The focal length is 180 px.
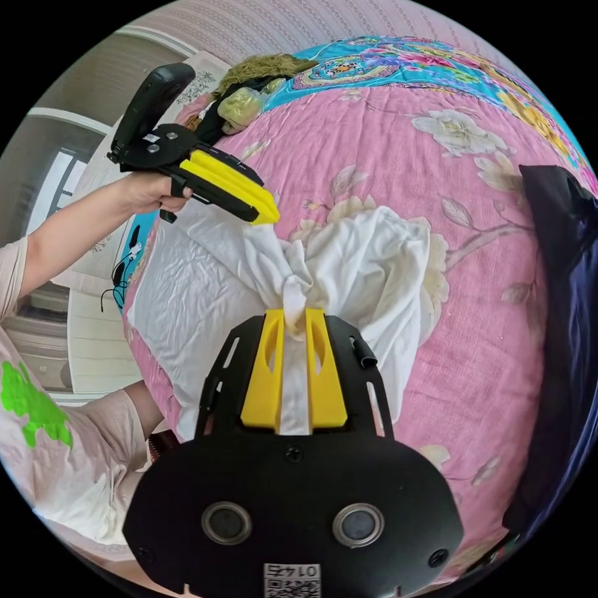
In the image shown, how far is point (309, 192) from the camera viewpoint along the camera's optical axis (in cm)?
22.9

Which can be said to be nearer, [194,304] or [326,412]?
[326,412]

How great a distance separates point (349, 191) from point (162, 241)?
53.9 cm

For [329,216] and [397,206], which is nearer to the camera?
[397,206]

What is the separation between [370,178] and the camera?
0.605ft

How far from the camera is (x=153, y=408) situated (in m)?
0.46

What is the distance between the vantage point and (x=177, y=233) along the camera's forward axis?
0.40 m

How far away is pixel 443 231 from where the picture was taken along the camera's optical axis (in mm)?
139

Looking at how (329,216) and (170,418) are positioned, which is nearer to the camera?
(329,216)

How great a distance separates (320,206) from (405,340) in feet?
0.60

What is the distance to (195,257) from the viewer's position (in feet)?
1.09

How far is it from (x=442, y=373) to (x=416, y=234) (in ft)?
0.42

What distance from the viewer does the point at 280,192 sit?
256 millimetres

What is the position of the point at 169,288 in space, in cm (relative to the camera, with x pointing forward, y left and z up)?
(35.9, 29.6, 2.7)

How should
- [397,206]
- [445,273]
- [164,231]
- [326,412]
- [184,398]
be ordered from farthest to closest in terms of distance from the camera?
[164,231] → [184,398] → [397,206] → [445,273] → [326,412]

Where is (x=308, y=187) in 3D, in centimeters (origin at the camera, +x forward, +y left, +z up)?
(23.0, -1.4, 15.4)

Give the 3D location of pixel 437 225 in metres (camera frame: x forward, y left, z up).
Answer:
(0.143, -0.136, 0.073)

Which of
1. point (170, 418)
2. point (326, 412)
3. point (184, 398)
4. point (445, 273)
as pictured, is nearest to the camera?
point (326, 412)

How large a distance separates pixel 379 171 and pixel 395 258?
0.12 metres

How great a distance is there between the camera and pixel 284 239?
0.781 ft

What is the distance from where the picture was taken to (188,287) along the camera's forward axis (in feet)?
1.06

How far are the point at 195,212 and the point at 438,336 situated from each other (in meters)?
0.50

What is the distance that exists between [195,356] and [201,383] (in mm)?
48
